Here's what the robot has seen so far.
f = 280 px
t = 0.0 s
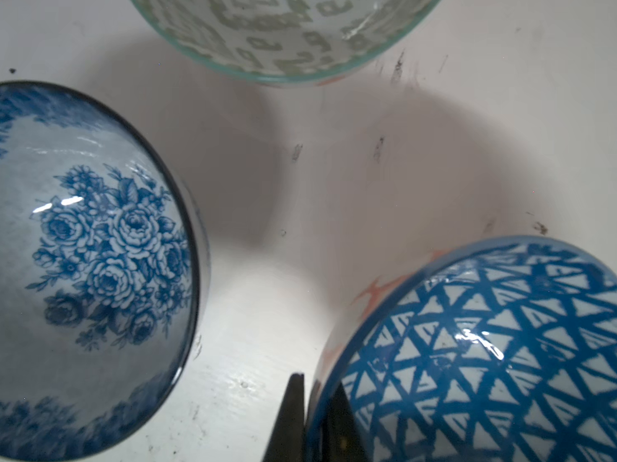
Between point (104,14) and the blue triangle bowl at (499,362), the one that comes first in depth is the blue triangle bowl at (499,362).
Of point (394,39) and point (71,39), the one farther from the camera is point (71,39).
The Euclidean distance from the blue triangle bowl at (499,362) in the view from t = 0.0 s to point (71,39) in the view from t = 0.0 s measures 25 cm.
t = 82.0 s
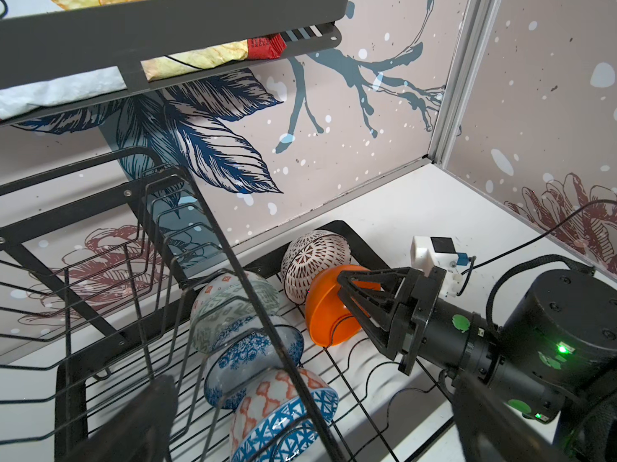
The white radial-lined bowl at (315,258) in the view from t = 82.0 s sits 39 cm from the camera.
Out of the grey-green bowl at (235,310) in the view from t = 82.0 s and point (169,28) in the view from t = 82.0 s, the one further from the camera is the grey-green bowl at (235,310) in the view from t = 82.0 s.
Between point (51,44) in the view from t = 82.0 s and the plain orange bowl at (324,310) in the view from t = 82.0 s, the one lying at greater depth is the plain orange bowl at (324,310) in the view from t = 82.0 s.
